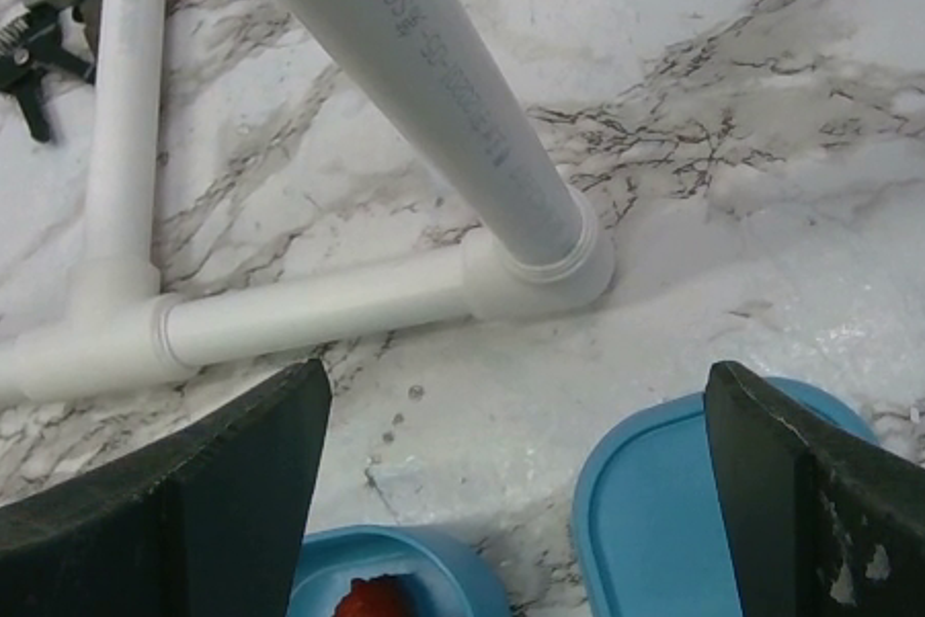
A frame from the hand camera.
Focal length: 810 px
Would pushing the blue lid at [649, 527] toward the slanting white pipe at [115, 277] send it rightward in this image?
no
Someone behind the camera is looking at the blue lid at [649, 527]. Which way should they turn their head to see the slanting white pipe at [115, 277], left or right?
left
